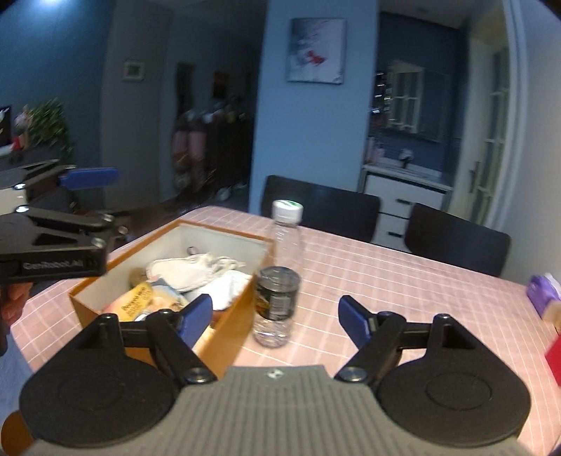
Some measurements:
Input: Compared with the white crumpled cloth at 231,286, is the white cloth pouch at 189,268 farther from the camera? (Y/N)
Output: Y.
Input: Based on this photo, what's the distance between the white crumpled cloth at 231,286 and point 270,96?
Output: Approximately 2036 millimeters.
Input: How far into the scene is the white cap at 287,212, counting from the camera?
Output: Approximately 321 millimeters.
Input: Depth of the yellow snack packet at 138,303 from the viewer?
Output: Approximately 329 millimeters.
Input: For this image, determine the depth of the orange-rimmed box at 168,233.
Output: Approximately 504 millimeters.
Input: What's the depth of point 328,106 in this frame?
Output: Approximately 1865 millimeters.
